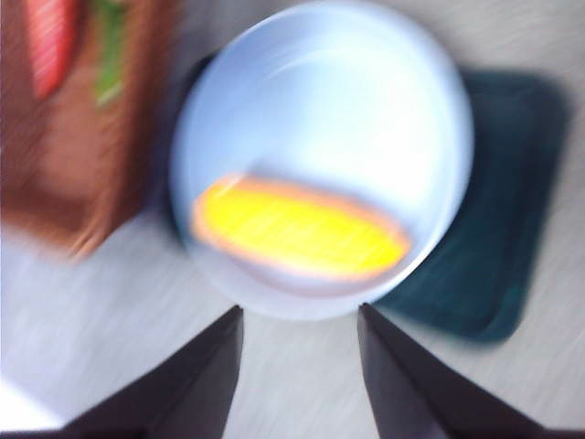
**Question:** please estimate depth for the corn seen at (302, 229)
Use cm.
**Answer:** I'd say 24.4 cm.

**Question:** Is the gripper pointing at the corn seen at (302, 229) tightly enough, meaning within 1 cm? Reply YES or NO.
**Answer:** NO

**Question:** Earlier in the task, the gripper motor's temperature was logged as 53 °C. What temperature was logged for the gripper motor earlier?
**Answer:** 53 °C

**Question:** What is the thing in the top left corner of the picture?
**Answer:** It is a reddish-brown container with a red item and a green item in it.

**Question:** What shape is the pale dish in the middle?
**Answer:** Round

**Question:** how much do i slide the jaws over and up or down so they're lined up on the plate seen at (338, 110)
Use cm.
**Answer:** 2.6 cm to the right and 3.9 cm up, roughly.

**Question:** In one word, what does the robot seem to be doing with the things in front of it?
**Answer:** Sorting

